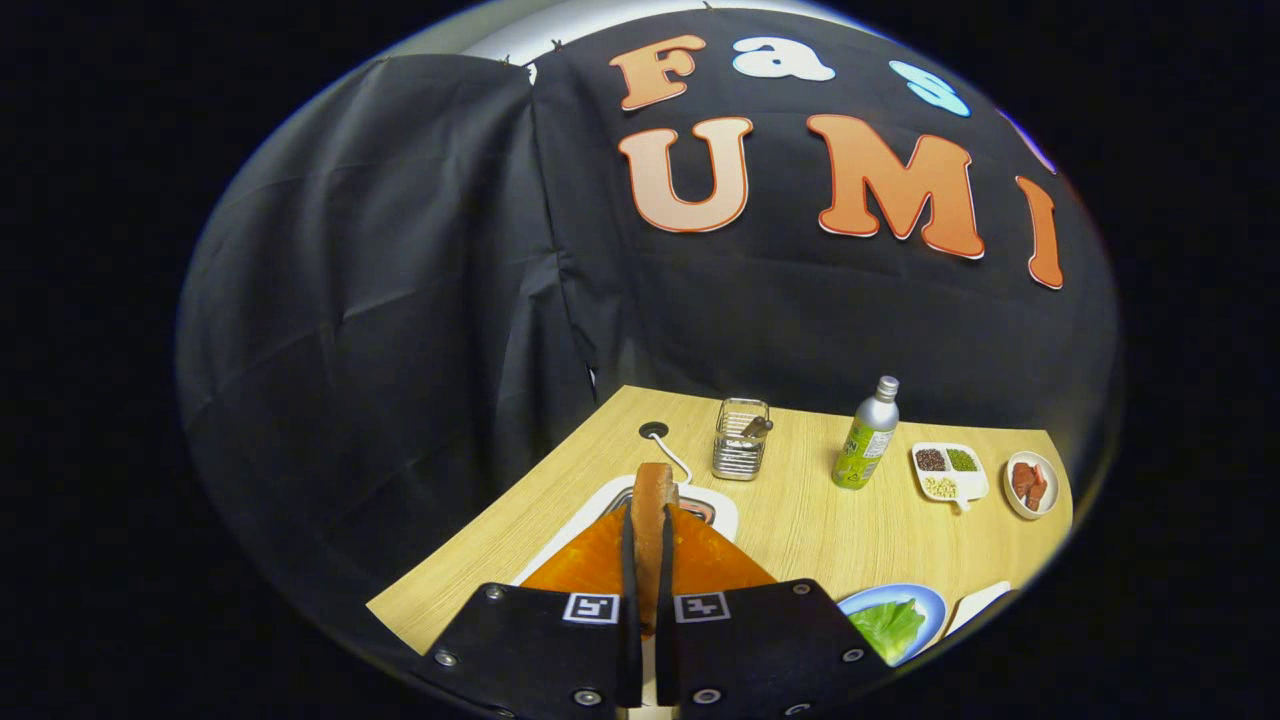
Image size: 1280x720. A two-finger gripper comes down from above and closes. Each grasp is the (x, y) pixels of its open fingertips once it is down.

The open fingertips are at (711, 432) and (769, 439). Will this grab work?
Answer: Yes

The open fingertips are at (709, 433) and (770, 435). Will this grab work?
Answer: Yes

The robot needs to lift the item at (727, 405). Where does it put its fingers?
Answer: [[713, 432], [769, 432]]

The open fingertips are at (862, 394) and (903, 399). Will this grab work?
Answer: Yes

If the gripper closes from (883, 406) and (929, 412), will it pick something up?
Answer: No

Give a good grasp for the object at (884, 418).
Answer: [[860, 397], [907, 403]]

